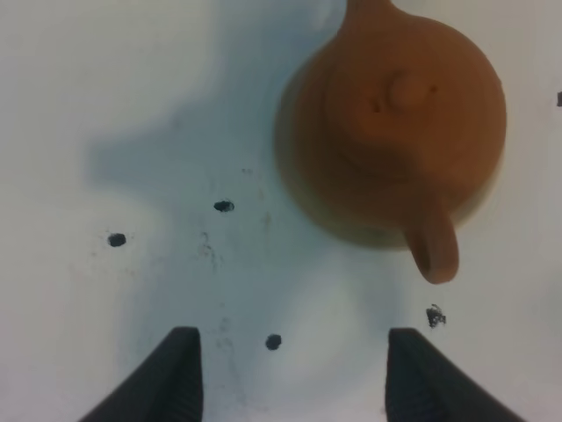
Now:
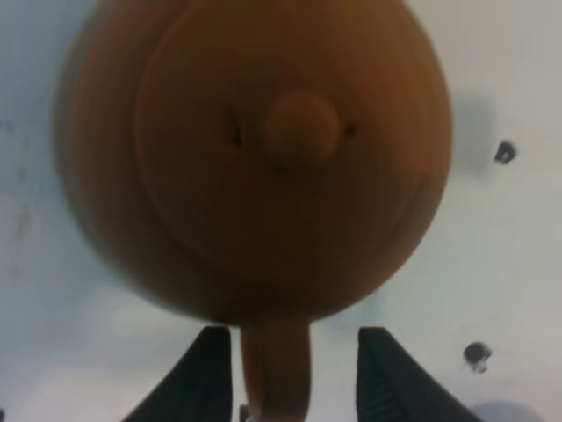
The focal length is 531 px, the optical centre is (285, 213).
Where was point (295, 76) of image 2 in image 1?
[391, 72]
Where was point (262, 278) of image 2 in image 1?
[405, 179]
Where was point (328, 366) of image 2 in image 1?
[479, 264]
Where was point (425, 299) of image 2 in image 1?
[535, 202]
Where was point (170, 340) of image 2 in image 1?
[368, 269]
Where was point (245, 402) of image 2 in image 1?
[428, 300]
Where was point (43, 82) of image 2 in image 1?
[260, 139]
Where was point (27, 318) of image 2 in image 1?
[283, 272]
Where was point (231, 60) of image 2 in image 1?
[357, 77]
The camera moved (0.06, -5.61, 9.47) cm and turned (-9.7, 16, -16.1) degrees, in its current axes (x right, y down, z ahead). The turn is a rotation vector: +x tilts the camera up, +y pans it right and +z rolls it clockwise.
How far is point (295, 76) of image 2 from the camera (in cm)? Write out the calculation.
Match in image 1: (391, 72)
Lens distortion: small
With the camera's turn undone = (391, 72) rotated by (9.7, -16, 16.1) degrees = (293, -8)
Disparity in y = -8 - 76 = -84 px
Pixels from centre = -8 - 213 = -221 px
Depth = (focal length * move down - pixels from centre * move ahead) / disparity = (531 * (-5.61) - (-221) * 9.47) / (-84) = (-2978.91 - (-2092.87)) / (-84) = -886.04 / (-84) = 10.5 cm
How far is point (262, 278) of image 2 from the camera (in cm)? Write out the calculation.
Match in image 1: (405, 179)
Lens distortion: small
With the camera's turn undone = (405, 179) rotated by (9.7, -16, 16.1) degrees = (275, 104)
Disparity in y = 104 - 278 = -174 px
Pixels from centre = 104 - 213 = -109 px
Depth = (focal length * move down - pixels from centre * move ahead) / disparity = (531 * (-5.61) - (-109) * 9.47) / (-174) = (-2978.91 - (-1032.23)) / (-174) = -1946.68 / (-174) = 11.2 cm
